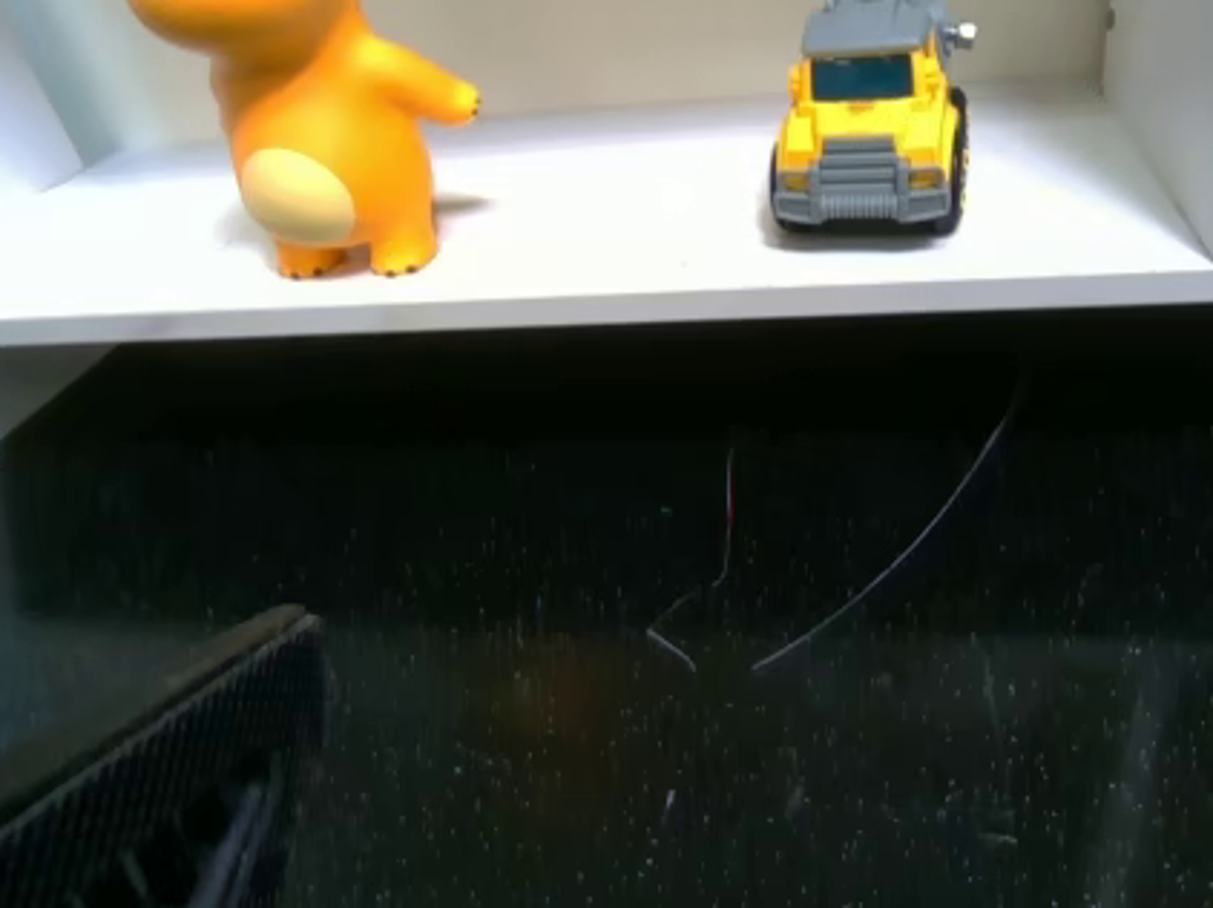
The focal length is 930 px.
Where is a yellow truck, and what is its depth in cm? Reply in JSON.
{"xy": [872, 107], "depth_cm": 28.9}
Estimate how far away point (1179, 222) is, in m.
0.299
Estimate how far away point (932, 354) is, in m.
0.434
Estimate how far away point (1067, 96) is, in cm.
40.9
